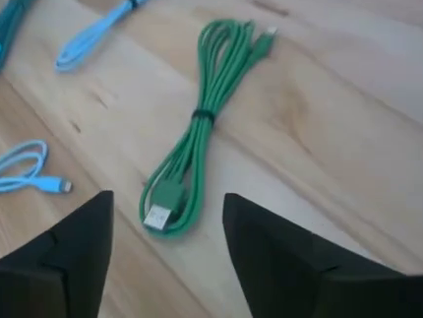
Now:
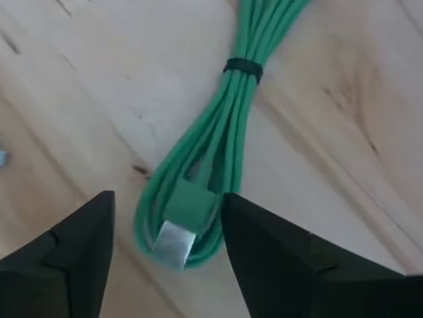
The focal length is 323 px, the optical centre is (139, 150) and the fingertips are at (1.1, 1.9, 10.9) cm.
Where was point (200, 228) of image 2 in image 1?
[175, 206]
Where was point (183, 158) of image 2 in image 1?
[165, 168]
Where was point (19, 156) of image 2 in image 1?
[79, 187]
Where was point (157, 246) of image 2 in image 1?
[147, 221]
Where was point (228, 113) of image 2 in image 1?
[192, 141]
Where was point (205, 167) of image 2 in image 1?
[180, 173]
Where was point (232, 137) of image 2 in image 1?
[196, 152]
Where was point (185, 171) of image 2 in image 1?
[166, 175]
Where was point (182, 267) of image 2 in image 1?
[165, 232]
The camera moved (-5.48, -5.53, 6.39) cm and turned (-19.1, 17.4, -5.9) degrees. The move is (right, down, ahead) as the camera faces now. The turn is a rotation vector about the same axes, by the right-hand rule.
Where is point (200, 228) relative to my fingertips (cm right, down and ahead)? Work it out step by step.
In image 1: (175, 206)
Lens distortion: small
With the camera's turn undone = (175, 206) rotated by (19.1, -17.4, 5.9) degrees = (75, 95)
Shift in y = 95 − 228 = -133 px
Pixels from centre = 95 − 150 = -55 px
Depth = (focal length × move down − pixels from centre × move ahead) / shift = (323 × (-5.53) − (-55) × 6.39) / (-133) = (-1786.19 − (-351.45)) / (-133) = -1434.74 / (-133) = 10.8 cm
Right of the camera = (x − centre x) × depth / focal length = (200 − 139) × 10.8 / 323 = 2.0 cm
Down from the camera = (y − centre y) × depth / focal length = (228 − 150) × 10.8 / 323 = 2.6 cm
From the fingertips = (right, down, depth) − fingertips = (2.0, 2.6, 10.8) − (1.1, 1.9, 10.9) = (0.9, 0.7, -0.1) cm
Is that point where the fingertips would close? yes
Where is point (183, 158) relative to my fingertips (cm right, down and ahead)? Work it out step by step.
In image 1: (165, 168)
Lens distortion: small
With the camera's turn undone = (165, 168) rotated by (19.1, -17.4, 5.9) degrees = (68, 54)
Shift in x = 68 − 183 = -115 px
Pixels from centre = 68 − 139 = -71 px
Depth = (focal length × move right − pixels from centre × move ahead) / shift = (323 × (-5.48) − (-71) × 6.39) / (-115) = (-1770.04 − (-453.69)) / (-115) = -1316.35 / (-115) = 11.4 cm
Right of the camera = (x − centre x) × depth / focal length = (183 − 139) × 11.4 / 323 = 1.6 cm
Down from the camera = (y − centre y) × depth / focal length = (158 − 150) × 11.4 / 323 = 0.3 cm
From the fingertips = (right, down, depth) − fingertips = (1.6, 0.3, 11.4) − (1.1, 1.9, 10.9) = (0.5, -1.6, 0.5) cm
Is that point where the fingertips would close? maybe
